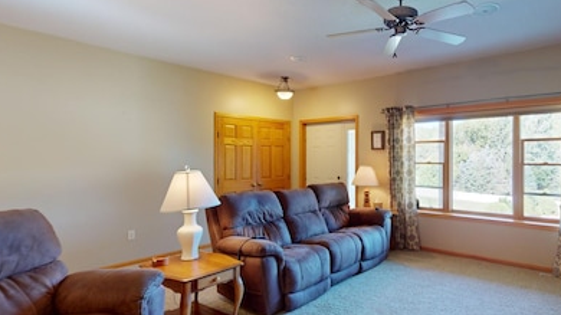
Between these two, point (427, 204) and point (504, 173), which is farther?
point (427, 204)

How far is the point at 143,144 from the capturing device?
514cm

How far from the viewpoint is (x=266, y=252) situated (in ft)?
10.3

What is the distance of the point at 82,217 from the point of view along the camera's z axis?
15.3 feet

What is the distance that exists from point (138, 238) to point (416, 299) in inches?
141

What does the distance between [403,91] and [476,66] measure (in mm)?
1104

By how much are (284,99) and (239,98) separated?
2.94ft

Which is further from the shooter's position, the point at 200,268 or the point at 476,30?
the point at 476,30

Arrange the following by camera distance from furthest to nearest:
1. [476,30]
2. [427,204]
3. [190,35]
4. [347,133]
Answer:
[347,133]
[427,204]
[190,35]
[476,30]

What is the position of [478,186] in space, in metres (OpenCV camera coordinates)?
(2.69, 0.38, 4.49)

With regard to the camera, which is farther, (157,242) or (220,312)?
(157,242)

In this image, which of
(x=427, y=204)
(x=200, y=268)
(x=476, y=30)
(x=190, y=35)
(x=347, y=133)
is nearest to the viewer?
(x=200, y=268)

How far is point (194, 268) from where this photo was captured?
9.17 feet

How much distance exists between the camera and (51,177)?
4476 mm

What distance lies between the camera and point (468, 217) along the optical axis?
176 inches

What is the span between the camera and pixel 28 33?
4386mm

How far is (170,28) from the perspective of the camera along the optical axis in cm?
400

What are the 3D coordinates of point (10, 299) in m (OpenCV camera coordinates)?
(-1.44, 0.80, 2.28)

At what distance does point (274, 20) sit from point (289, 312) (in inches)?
106

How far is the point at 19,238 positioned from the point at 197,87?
3.52m

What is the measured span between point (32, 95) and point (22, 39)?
550mm

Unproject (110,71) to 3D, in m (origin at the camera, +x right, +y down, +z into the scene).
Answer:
(-1.94, -1.00, 4.91)

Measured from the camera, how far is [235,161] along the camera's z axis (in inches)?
238
